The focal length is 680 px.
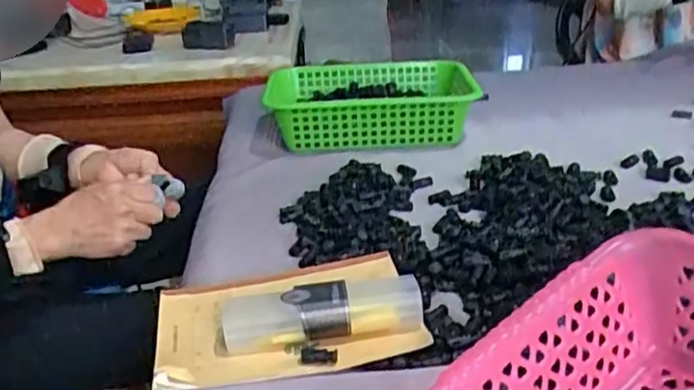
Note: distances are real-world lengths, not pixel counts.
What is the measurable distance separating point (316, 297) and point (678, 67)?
1.02 meters

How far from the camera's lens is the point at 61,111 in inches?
72.88

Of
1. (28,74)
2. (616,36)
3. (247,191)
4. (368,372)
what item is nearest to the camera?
(368,372)

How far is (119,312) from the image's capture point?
769 mm

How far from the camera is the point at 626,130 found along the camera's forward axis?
0.99 metres

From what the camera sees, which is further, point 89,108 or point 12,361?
point 89,108

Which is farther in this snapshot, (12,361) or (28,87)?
(28,87)

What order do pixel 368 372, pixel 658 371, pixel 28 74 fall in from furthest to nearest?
pixel 28 74 → pixel 368 372 → pixel 658 371

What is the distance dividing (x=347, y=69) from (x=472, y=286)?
21.54 inches

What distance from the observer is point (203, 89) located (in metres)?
1.82

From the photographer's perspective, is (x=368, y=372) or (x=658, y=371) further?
(x=368, y=372)

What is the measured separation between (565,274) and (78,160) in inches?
24.91

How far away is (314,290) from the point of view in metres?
0.54

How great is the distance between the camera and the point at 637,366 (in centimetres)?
40.7

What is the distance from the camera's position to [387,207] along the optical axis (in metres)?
0.77

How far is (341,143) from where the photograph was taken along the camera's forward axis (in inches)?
36.84

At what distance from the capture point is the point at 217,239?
76.4cm

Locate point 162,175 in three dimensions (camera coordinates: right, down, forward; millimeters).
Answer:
(-210, -22, 785)

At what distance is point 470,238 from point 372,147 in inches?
12.77

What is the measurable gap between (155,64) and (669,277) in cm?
155.8

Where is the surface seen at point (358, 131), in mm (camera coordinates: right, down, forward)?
(16, -86, 927)

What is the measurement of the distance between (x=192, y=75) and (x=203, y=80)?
0.03 m

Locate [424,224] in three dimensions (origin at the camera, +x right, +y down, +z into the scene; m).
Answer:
(0.084, 0.032, 0.732)
